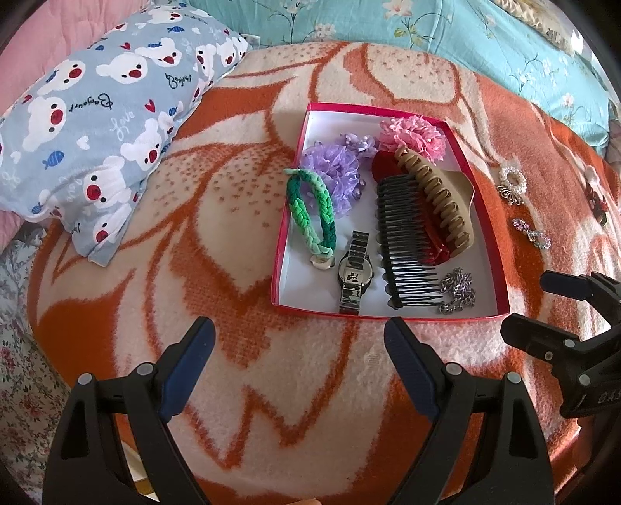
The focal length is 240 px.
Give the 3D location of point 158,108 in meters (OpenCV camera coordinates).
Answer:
(-0.193, -0.201, 0.242)

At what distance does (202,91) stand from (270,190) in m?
0.29

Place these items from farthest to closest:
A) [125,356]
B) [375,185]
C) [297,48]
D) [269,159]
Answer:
[297,48] → [269,159] → [375,185] → [125,356]

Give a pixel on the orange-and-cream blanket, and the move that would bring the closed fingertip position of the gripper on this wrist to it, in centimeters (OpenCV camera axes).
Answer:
(217,241), offset (-8.0, -4.8, 9.8)

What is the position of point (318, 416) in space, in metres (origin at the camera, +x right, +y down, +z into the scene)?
(0.015, 0.122, 0.151)

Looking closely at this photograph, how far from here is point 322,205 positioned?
20.4cm

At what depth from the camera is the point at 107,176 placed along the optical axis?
0.21 meters

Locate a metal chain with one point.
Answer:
(458, 289)

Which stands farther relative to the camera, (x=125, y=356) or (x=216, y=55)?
(x=216, y=55)

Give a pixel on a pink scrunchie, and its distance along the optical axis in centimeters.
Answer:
[413,138], 23.1 centimeters

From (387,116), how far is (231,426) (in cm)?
40.8

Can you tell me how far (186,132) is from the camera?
327 millimetres

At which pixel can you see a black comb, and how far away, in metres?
[404,241], 0.202 metres

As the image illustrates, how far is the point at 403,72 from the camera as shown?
0.34m

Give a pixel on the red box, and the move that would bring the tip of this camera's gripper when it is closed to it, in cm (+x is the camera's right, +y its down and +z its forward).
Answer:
[481,218], offset (20.0, -7.5, 7.3)

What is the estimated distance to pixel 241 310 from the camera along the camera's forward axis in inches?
7.59

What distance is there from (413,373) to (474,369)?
0.14 m

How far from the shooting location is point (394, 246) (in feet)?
0.67

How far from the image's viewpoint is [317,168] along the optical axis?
22.2cm

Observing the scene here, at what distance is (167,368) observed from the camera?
2.72 inches

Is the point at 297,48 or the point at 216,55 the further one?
the point at 297,48

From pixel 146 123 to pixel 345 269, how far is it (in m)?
0.31

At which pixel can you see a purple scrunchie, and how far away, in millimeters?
[334, 173], 222 millimeters
